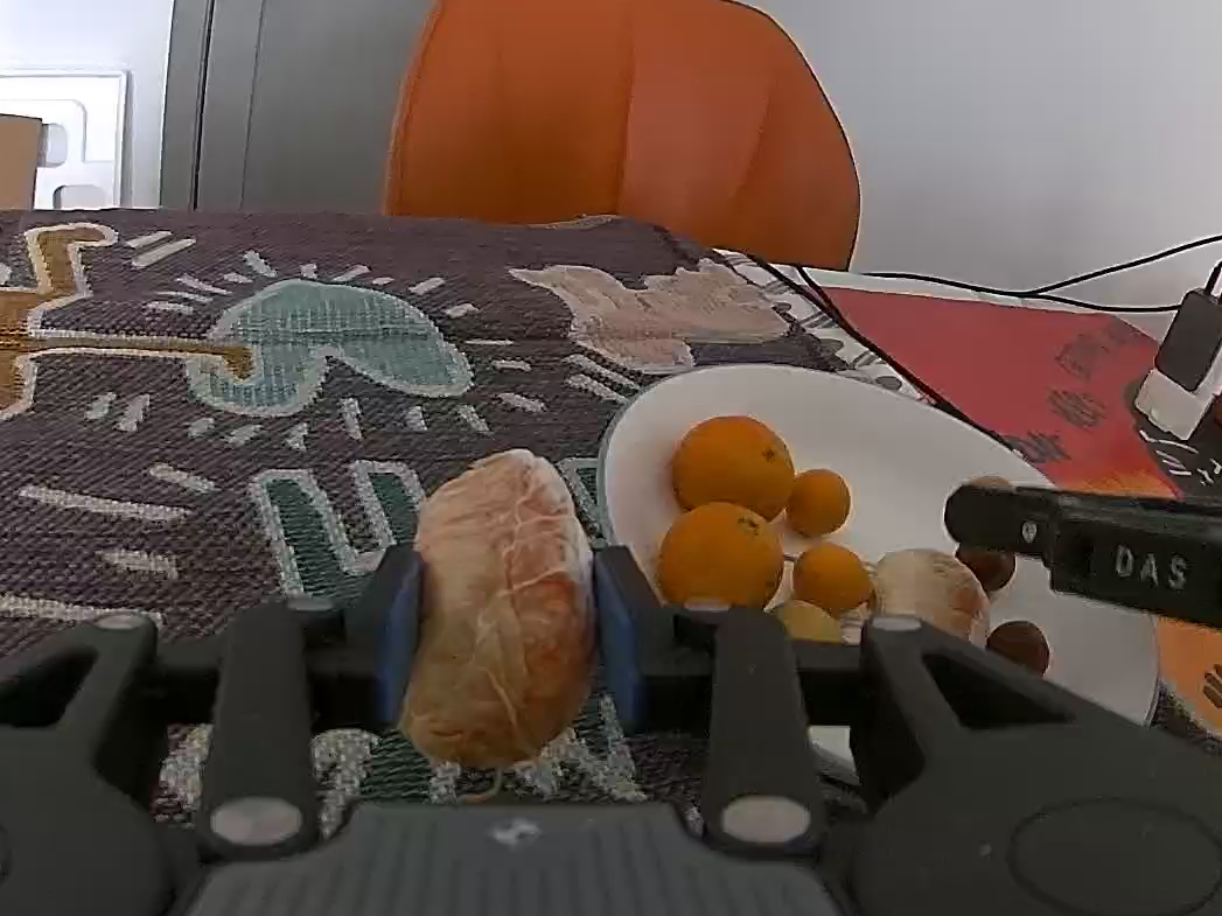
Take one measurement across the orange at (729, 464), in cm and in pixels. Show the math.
Actual span ~ 4.2 cm
Endpoints: (673, 457), (794, 472)
Span in pixels = sqrt((794 - 673)**2 + (472 - 457)**2) = 122 px
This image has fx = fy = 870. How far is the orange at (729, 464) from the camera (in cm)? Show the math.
Distance = focal length * actual span / span in pixels = 870 * 4.2 / 122 = 30.0 cm
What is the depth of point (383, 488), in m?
0.287
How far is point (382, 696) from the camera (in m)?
0.096
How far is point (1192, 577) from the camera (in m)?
0.136
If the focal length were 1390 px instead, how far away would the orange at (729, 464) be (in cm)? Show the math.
Distance = focal length * actual span / span in pixels = 1390 * 4.2 / 122 = 47.9 cm
